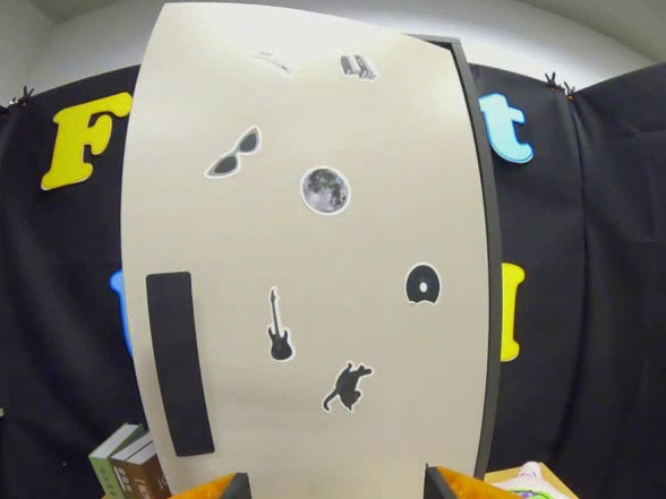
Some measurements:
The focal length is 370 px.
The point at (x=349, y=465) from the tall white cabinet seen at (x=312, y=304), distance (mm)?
186 millimeters
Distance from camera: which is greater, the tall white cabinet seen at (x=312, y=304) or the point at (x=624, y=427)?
the point at (x=624, y=427)
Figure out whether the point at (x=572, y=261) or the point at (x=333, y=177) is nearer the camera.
the point at (x=333, y=177)
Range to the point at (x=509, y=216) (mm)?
1057 millimeters
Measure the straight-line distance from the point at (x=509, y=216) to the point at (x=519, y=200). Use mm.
75 millimeters
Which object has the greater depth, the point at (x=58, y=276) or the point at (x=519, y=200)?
the point at (x=519, y=200)
